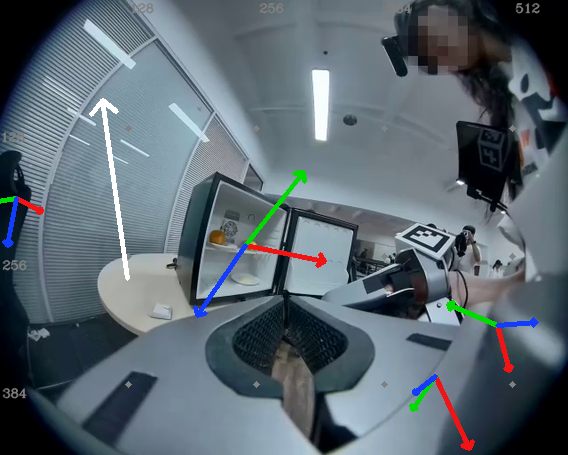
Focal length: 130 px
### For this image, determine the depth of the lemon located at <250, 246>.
around 0.62 m

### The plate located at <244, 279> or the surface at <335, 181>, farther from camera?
the surface at <335, 181>

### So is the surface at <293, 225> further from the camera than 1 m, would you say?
no

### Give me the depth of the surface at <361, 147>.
around 2.59 m

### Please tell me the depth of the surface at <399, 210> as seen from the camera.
around 2.60 m

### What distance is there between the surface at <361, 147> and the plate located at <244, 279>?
around 3.51 m

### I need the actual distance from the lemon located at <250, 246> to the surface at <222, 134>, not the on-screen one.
around 1.78 m

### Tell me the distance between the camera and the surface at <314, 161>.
around 3.00 m

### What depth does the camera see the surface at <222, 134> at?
around 1.51 m

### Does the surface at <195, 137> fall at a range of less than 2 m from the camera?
yes

